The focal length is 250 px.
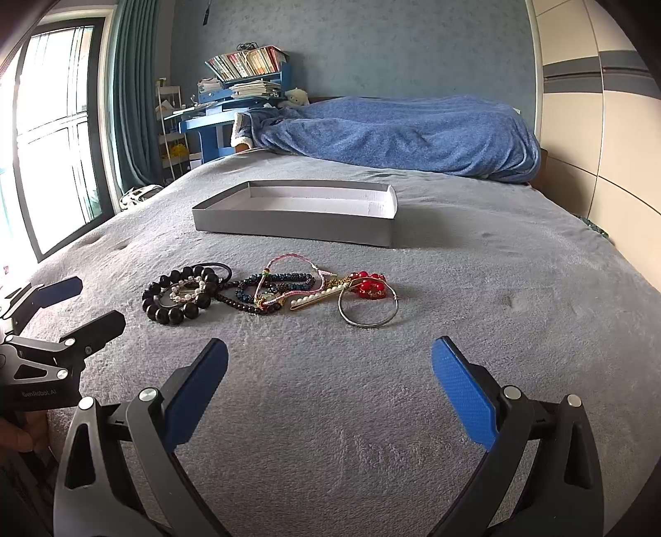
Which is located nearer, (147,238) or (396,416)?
(396,416)

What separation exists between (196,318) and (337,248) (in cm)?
17.7

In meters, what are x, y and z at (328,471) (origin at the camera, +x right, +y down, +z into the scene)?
(0.000, 0.099, 0.097)

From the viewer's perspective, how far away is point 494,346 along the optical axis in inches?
6.43

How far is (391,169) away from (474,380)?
35.58 inches

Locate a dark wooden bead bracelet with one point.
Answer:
(165, 312)

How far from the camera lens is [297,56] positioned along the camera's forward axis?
139.2cm

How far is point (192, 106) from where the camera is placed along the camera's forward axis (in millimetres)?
1289

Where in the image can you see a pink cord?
[288,277]

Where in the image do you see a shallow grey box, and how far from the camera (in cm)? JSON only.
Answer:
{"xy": [297, 229], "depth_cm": 31.7}

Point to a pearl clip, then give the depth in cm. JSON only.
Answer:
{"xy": [187, 289], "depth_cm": 23.5}

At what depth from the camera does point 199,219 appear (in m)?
0.340

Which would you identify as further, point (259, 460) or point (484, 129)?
point (484, 129)

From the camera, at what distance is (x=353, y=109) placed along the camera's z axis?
3.587 feet

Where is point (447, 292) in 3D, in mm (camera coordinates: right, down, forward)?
(116, 20, 227)

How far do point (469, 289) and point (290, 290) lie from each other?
178mm

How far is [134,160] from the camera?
1.438 meters

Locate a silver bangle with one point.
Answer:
(368, 312)

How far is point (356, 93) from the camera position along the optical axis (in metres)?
1.479

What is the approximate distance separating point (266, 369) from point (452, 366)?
0.380ft

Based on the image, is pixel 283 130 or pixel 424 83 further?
pixel 424 83

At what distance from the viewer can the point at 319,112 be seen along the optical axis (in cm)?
118.8
